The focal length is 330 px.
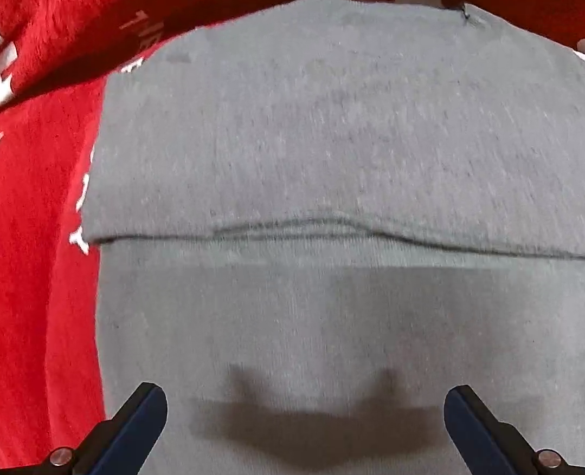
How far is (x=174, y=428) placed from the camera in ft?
0.53

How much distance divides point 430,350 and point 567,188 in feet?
0.46

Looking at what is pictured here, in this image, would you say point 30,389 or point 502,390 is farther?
point 30,389

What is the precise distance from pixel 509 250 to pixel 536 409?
91mm

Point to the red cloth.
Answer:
(8,299)

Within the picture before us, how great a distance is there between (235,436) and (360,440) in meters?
0.07

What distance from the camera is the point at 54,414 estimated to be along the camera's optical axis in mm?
195

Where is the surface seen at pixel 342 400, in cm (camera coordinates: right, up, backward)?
(2.5, -8.1, -15.1)

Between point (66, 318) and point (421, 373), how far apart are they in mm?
250

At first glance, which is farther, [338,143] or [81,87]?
[81,87]

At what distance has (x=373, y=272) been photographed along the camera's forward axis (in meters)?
0.17

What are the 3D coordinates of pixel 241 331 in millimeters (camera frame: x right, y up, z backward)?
(-27, -48, -167)

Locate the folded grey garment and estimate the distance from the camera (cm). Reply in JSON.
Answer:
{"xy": [380, 135], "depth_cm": 18.3}

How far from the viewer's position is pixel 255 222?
17.5 centimetres

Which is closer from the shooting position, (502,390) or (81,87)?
(502,390)

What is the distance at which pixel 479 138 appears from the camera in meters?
0.17

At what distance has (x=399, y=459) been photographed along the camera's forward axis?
0.14m

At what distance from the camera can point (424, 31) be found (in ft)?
0.71

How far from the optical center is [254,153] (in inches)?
7.49
